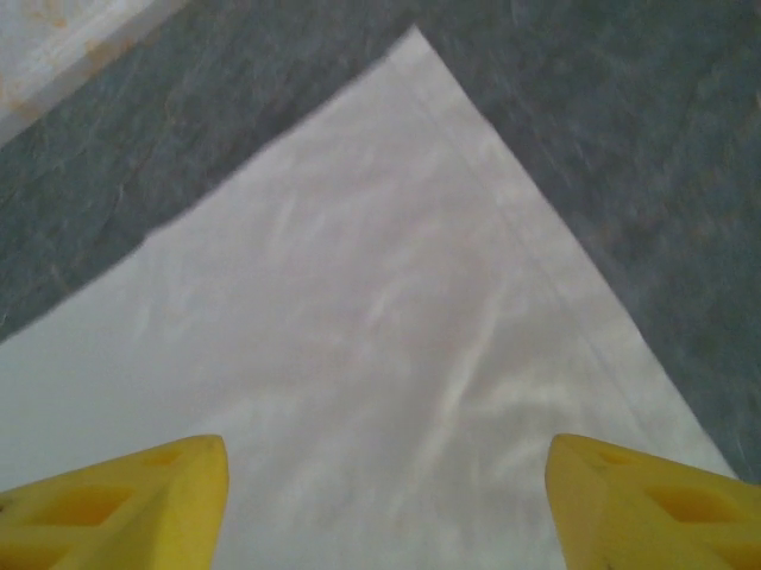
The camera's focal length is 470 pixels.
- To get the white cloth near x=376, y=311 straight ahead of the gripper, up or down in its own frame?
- You'd move down.
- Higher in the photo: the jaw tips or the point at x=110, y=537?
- In the photo, the jaw tips appear higher than the point at x=110, y=537.
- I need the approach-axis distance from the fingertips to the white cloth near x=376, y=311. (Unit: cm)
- Estimated 13.0 cm.
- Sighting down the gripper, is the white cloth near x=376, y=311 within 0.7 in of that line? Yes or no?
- No.
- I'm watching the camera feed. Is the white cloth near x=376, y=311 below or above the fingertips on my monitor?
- In the photo, the white cloth near x=376, y=311 is above the fingertips.
